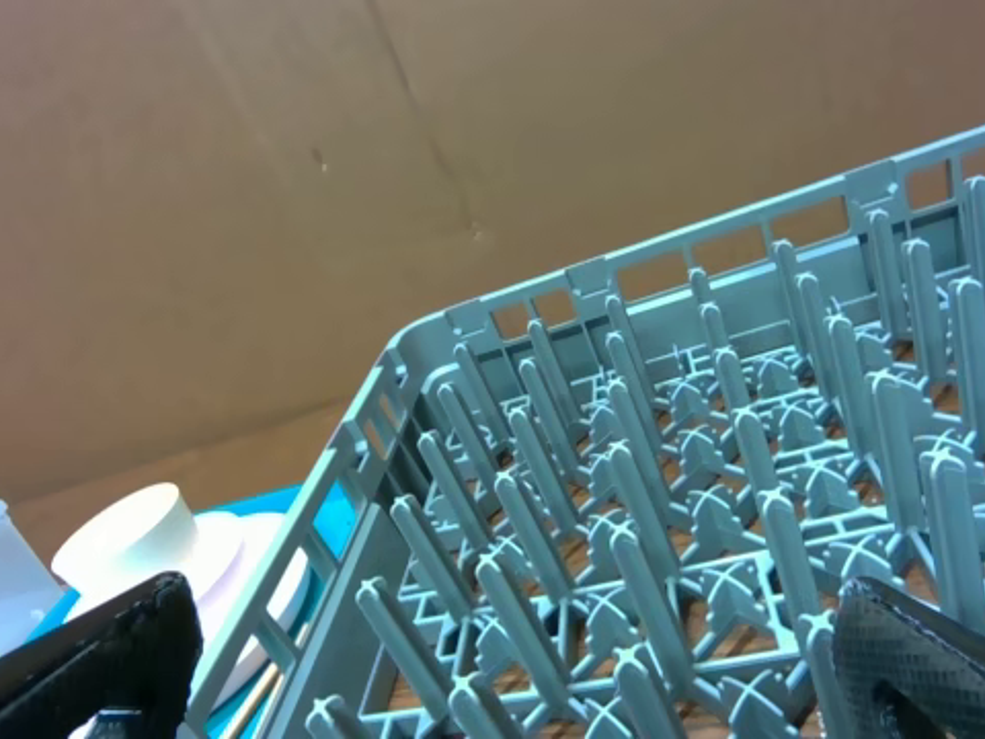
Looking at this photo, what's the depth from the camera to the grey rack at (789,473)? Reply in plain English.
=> The depth is 330 millimetres.
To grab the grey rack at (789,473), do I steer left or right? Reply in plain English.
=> The grey rack at (789,473)? right.
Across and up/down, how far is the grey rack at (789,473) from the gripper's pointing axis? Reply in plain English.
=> You'd move 135 millimetres right and 114 millimetres down.
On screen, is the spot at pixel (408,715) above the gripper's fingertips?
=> No.
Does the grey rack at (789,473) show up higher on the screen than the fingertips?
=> Yes.
